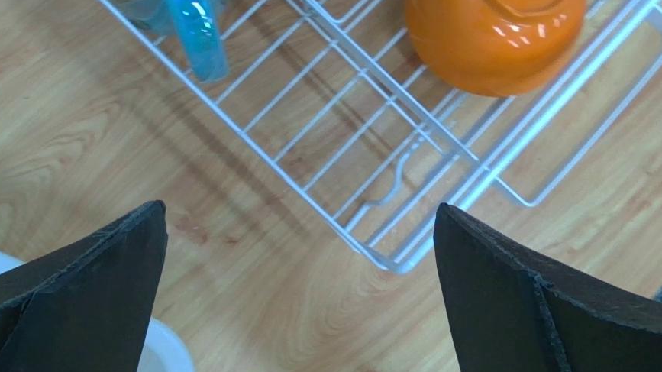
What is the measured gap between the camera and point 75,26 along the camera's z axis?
0.34m

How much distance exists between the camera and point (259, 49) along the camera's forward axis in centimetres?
36.0

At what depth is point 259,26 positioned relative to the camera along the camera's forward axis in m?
0.36

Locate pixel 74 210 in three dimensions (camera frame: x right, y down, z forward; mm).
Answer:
(-180, 17, 338)

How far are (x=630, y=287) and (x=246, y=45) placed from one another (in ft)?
1.17

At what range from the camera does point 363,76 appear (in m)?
0.37

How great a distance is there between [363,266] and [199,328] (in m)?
0.13

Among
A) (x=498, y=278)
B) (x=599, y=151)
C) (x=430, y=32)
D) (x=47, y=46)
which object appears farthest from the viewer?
(x=599, y=151)

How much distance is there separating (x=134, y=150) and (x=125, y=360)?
10.09 inches

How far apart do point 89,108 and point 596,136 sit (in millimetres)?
387

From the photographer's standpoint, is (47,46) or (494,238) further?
(47,46)

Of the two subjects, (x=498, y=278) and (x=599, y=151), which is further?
(x=599, y=151)

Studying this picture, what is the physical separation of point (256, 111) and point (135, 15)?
117 mm

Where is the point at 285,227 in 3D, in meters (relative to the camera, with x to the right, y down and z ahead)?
(-0.034, 0.030, 0.363)

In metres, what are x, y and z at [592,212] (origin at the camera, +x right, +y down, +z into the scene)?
(0.206, 0.021, 0.406)

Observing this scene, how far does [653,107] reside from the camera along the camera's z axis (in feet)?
1.36

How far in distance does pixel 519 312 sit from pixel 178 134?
0.981ft

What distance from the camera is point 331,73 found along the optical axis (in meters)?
0.37

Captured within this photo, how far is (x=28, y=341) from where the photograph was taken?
7.3 cm

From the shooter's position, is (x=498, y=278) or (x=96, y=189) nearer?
(x=498, y=278)

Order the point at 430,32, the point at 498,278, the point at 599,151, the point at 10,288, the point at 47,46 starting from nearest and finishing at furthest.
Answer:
the point at 10,288
the point at 498,278
the point at 430,32
the point at 47,46
the point at 599,151

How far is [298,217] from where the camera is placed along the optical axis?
365mm

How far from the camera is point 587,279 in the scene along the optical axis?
3.70 inches
